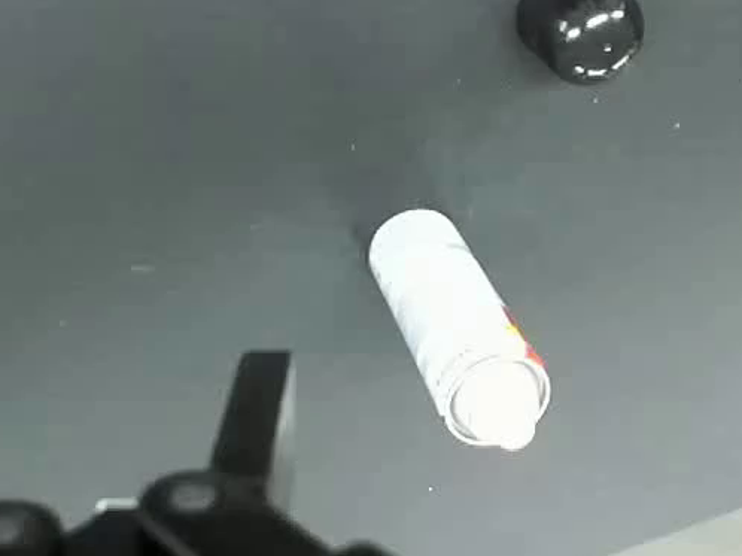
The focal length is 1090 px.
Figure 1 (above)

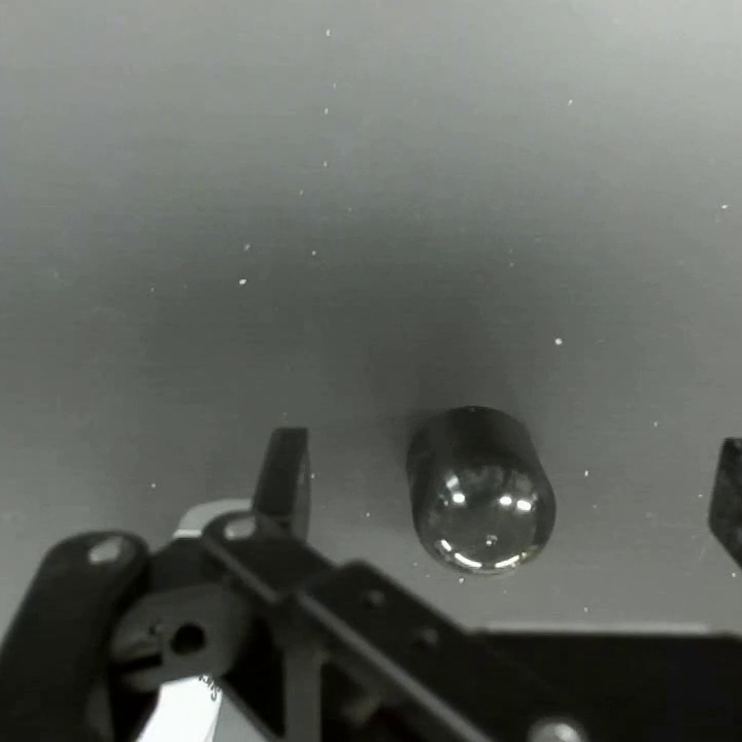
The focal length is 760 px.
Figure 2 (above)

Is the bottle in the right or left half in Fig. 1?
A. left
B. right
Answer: B
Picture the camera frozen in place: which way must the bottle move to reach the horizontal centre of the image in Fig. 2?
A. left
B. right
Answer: B
